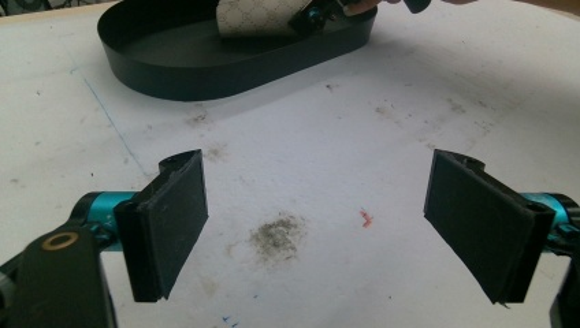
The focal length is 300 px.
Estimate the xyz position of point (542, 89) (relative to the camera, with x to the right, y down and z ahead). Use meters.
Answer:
(0.263, -0.078, 0.308)

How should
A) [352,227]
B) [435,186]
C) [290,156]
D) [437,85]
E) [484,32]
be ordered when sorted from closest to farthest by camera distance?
[435,186], [352,227], [290,156], [437,85], [484,32]

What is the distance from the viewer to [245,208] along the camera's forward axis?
0.17m

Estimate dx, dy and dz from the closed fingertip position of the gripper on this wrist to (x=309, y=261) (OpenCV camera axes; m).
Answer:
(0.001, 0.044, 0.043)

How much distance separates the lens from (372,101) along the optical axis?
26.1cm

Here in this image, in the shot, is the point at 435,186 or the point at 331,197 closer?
the point at 435,186

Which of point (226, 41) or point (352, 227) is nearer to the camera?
point (352, 227)

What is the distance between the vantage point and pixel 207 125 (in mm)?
219

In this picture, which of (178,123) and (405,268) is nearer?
(405,268)

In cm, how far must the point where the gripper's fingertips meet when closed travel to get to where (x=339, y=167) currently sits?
9.4

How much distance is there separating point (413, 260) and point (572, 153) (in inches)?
7.50

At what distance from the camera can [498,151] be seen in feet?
0.77

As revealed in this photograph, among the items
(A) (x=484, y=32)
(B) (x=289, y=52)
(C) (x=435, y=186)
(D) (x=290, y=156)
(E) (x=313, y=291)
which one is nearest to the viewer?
(C) (x=435, y=186)

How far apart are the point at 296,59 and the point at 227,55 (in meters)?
0.07

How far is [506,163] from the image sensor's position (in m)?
0.22

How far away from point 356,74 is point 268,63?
0.09 metres

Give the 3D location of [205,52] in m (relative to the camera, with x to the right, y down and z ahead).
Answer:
(-0.082, -0.108, 0.288)

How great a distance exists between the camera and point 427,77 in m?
0.30

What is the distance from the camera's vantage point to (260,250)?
157 mm

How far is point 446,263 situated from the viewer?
6.44 inches

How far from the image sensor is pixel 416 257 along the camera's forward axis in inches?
6.45

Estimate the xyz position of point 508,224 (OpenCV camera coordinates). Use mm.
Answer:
(52, 14, 70)

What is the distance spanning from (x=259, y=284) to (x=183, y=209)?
76 millimetres

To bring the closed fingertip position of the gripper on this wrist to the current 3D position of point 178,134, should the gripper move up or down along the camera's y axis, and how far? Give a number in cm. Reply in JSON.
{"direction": "up", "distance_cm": 2.8}

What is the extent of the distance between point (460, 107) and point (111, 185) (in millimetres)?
285

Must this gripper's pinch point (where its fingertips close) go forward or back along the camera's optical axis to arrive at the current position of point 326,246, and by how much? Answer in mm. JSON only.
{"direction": "forward", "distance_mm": 49}

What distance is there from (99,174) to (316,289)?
0.476ft
